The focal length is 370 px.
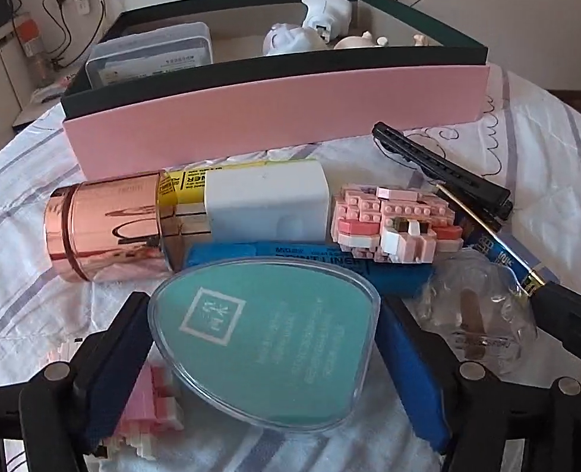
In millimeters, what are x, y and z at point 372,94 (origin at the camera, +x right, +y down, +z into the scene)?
(51, -84, 206)

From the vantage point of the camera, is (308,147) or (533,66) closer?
(308,147)

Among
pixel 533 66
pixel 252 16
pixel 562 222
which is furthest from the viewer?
pixel 533 66

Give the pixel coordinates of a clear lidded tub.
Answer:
[150, 57]

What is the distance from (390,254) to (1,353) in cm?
16.7

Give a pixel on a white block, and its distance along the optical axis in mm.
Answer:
[266, 201], 139 mm

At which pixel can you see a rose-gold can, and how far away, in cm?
(104, 226), 12.6 cm

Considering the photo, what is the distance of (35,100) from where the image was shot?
923mm

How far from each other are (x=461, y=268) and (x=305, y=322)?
2.80 inches

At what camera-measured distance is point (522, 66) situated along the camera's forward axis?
1.616 metres

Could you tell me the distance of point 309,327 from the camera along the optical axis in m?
0.103

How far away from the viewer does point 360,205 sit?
0.443ft

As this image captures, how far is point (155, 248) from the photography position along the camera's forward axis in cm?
13.2

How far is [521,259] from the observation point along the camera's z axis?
133 mm

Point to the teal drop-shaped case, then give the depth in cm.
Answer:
[266, 348], 9.9 cm

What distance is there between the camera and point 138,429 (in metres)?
0.093

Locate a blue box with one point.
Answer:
(250, 252)

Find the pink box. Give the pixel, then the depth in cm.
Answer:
[275, 107], 19.8 cm

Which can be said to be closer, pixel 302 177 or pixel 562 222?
pixel 302 177

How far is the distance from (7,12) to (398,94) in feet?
4.469

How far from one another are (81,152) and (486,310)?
220 mm

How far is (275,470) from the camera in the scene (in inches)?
3.87

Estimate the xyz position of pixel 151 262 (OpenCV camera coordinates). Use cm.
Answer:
(-5.4, 1.1, 13.6)
